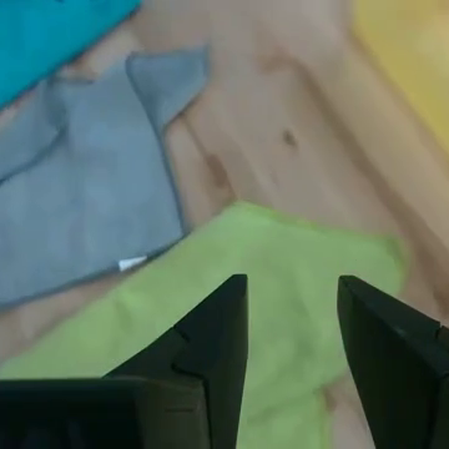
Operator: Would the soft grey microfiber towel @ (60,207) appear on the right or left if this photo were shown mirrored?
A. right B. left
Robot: A
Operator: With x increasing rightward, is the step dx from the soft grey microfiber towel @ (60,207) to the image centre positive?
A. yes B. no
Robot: A
